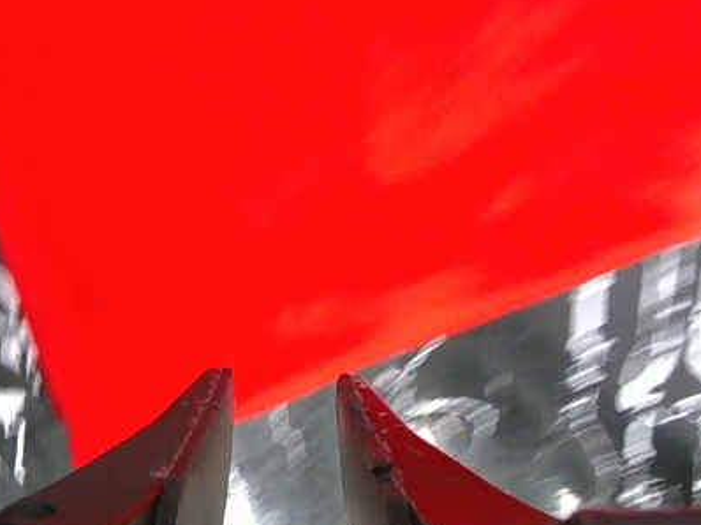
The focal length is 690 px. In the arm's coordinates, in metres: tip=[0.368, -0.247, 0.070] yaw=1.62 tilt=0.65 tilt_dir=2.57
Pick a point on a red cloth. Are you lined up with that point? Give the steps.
Red cloth: at (300, 125)
Spot straight below the gripper: (217, 319)
Offset right in the image ≈ 0.024 m
Offset up in the image ≈ 0.051 m
Image right, in the arm's axes = (cos(yaw), sin(yaw)) = (cos(1.62), sin(1.62)) = (-0.049, 0.999)
Image up, in the arm's axes = (-sin(yaw), cos(yaw)) = (-0.999, -0.049)
Move = offset right · image right + offset up · image up = 0.024 · (-0.049, 0.999) + 0.051 · (-0.999, -0.049) = (-0.052, 0.021) m
Goal = tip + move = (0.368, -0.247) + (-0.052, 0.021) = (0.316, -0.226) m
Length of the move = √((-0.052)² + 0.021²) = 0.056 m
Lined up (within 0.02 m)? 0.056 ≥ 0.02, so no
